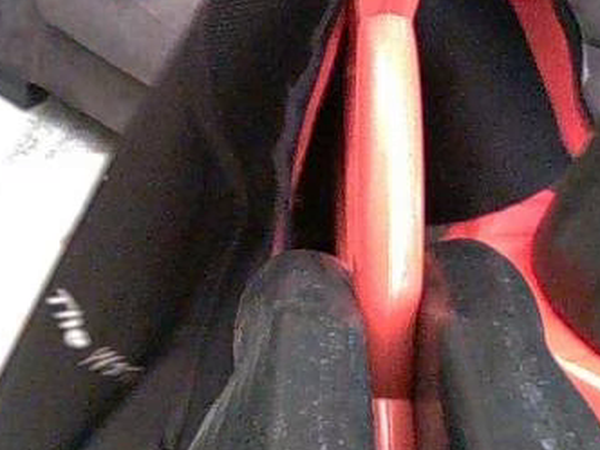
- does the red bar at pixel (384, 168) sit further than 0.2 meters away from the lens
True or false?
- False
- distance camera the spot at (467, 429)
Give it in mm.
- Roughly 62 millimeters
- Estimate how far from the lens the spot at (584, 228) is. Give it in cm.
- Roughly 68.6 centimeters
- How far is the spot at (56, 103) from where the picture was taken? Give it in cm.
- Roughly 125.2 centimeters
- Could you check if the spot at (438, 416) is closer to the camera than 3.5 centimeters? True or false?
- False
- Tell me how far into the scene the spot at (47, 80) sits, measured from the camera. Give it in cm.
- Roughly 111.2 centimeters
